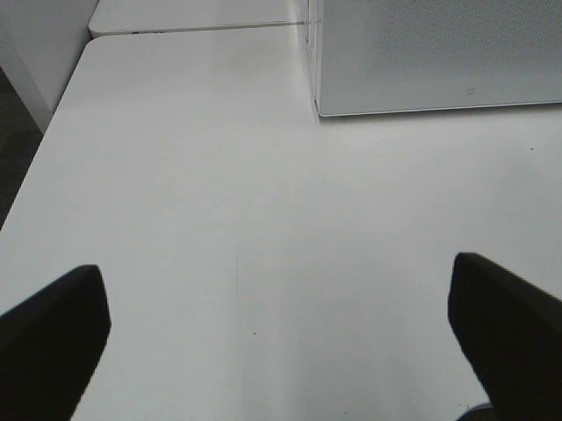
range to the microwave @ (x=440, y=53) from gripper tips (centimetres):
42.5
